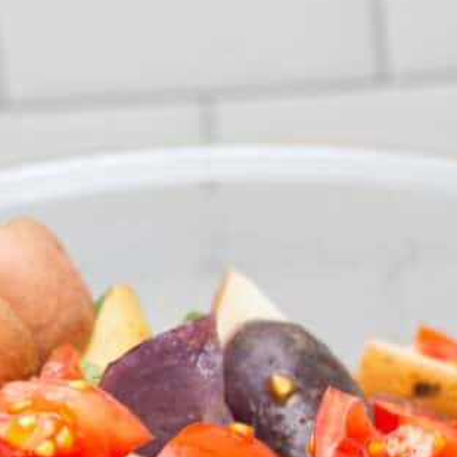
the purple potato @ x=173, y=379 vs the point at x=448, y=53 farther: the point at x=448, y=53
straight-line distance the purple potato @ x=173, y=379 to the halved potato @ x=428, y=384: 9.0 centimeters
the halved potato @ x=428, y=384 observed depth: 66.7 centimeters
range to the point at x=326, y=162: 73.8 centimeters
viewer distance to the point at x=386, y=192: 73.3 centimeters
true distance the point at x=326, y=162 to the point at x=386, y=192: 1.8 centimeters
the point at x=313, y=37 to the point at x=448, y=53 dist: 4.3 centimeters
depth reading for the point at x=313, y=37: 89.4 centimeters
